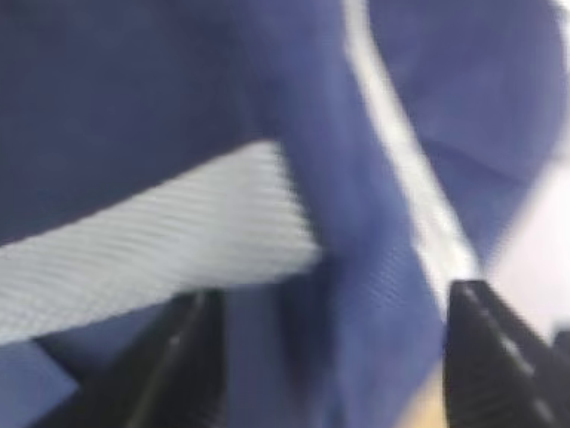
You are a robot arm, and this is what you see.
What's the spatial distance between the point at (449, 384) and the point at (125, 329) (mm)? Roughly is fine. Digits only.

56

Are the camera and the point at (164, 407) more than 40 mm apart? True or false?

True.

distance camera the point at (217, 305)
[mm] Roughly is fine. Digits only.

114

Tell me how far into the scene the point at (449, 384) sits, measured from the camera. [mm] Roughly is fine. Digits only.

119

